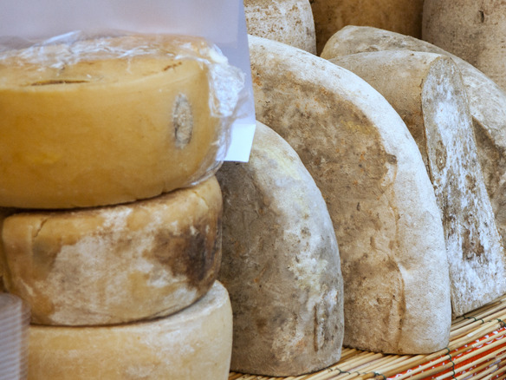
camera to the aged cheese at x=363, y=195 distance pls 85.3 cm
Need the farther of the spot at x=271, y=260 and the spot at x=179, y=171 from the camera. the spot at x=271, y=260
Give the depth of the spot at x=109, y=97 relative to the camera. 64.8 cm
